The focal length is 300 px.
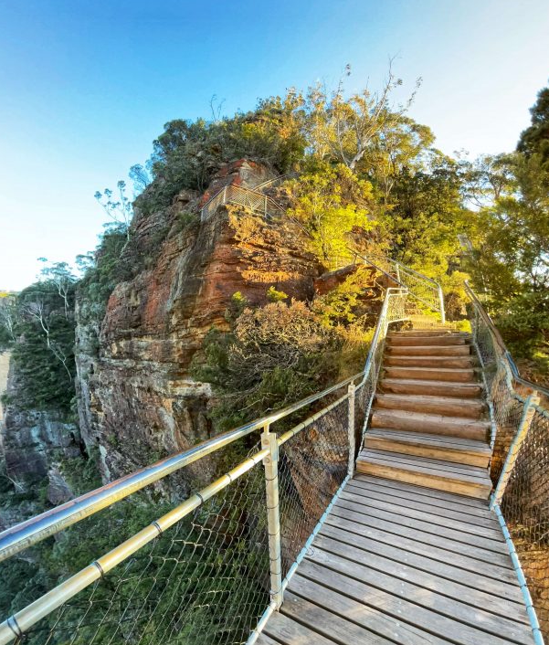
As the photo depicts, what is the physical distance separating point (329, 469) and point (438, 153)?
17684 millimetres

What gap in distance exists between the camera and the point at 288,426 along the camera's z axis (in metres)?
5.61

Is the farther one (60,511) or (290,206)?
(290,206)

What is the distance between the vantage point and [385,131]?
54.1 feet

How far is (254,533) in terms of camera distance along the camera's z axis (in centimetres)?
523

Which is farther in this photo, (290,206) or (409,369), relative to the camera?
(290,206)

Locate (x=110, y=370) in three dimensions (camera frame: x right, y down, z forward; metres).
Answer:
(-7.20, 2.09, 13.01)

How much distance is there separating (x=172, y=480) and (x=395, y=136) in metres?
19.2

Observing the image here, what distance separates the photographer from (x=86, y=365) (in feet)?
49.9

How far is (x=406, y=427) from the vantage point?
4.55 meters

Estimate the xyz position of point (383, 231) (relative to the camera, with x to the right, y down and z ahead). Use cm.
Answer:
(504, -427, 1422)

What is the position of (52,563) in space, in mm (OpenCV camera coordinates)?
(-8144, 8790, 10895)

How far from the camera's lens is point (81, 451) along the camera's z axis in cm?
1765

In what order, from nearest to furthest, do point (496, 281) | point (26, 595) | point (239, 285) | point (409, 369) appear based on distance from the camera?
1. point (409, 369)
2. point (496, 281)
3. point (239, 285)
4. point (26, 595)

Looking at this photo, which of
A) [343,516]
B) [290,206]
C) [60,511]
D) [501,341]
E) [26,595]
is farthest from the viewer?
[26,595]

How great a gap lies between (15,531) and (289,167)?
15799 millimetres

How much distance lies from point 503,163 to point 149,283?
41.7 feet

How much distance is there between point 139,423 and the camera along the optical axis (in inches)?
439

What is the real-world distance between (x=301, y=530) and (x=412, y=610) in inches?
89.7

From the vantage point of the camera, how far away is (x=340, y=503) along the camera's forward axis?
3511 mm

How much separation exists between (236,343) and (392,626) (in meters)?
5.69

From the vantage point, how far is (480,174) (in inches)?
640

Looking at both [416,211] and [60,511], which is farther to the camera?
[416,211]
